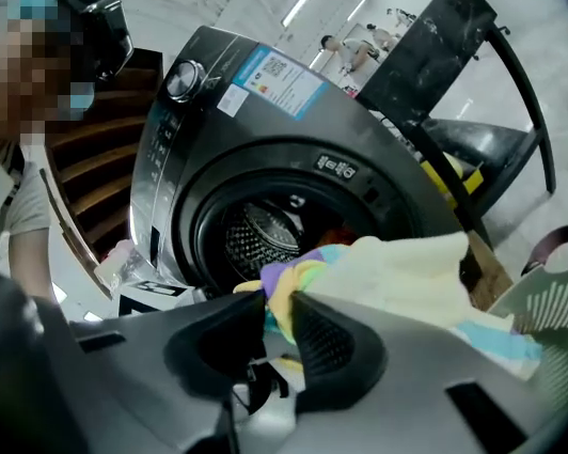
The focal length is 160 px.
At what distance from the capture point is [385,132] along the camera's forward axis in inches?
6.67

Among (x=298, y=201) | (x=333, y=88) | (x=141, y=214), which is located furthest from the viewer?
(x=298, y=201)

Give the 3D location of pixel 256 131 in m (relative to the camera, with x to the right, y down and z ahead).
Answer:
(-0.034, -0.121, 0.182)

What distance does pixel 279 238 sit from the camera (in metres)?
0.790

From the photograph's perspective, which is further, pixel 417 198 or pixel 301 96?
pixel 417 198

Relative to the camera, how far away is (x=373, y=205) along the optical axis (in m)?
0.218

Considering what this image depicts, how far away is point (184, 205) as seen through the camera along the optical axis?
25.9 centimetres

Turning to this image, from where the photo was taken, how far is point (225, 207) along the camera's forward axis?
0.258 meters

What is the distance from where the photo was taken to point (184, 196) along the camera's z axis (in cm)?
24.7

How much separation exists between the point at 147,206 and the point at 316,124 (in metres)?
0.354

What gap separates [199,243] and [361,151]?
321mm

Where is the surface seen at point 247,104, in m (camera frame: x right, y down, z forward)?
(-0.046, -0.156, 0.168)

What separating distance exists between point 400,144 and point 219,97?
0.255m

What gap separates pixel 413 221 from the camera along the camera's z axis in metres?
0.212

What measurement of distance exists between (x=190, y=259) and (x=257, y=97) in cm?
33.5

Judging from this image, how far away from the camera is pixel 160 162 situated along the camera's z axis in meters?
0.223

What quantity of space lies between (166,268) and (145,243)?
0.085 metres

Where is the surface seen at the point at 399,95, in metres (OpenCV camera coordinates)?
(0.243, -0.262, 0.227)

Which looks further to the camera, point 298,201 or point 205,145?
point 298,201

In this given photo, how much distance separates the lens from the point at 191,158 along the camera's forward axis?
21.1cm

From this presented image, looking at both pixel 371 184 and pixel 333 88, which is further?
pixel 371 184

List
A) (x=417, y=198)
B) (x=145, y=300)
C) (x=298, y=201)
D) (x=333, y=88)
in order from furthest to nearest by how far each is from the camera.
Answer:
(x=298, y=201)
(x=417, y=198)
(x=333, y=88)
(x=145, y=300)

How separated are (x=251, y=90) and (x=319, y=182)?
0.502 feet
